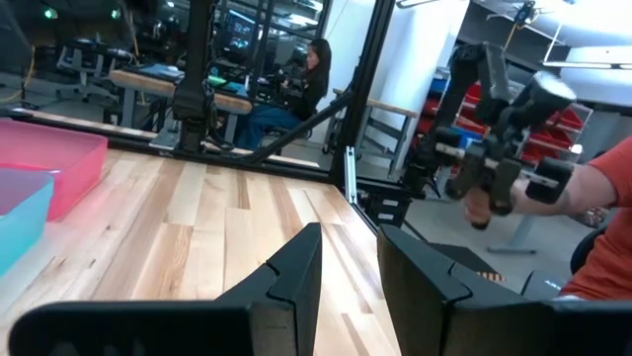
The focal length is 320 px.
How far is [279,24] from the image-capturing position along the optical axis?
3.619 meters

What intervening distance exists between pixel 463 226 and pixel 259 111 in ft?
8.135

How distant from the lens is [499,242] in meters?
3.200

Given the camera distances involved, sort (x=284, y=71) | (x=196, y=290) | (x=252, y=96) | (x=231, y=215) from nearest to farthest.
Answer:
(x=196, y=290)
(x=231, y=215)
(x=252, y=96)
(x=284, y=71)

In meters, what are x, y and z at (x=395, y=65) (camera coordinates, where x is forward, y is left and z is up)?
(3.791, -0.904, 1.367)

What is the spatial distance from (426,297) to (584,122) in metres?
5.742

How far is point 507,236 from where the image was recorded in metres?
3.456

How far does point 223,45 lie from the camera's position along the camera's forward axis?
305.1 cm

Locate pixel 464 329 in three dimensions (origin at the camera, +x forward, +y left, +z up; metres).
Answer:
(0.054, -0.024, -0.025)

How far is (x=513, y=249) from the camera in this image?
310.0cm

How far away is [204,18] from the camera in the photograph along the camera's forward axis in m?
0.609

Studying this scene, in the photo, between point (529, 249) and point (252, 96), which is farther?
point (529, 249)

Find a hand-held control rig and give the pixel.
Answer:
(504, 148)

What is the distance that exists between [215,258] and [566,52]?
5792 mm

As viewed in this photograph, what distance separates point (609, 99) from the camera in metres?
4.218

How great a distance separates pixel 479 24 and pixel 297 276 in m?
5.302

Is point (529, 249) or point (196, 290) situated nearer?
point (196, 290)

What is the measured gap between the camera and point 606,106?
4.250 m
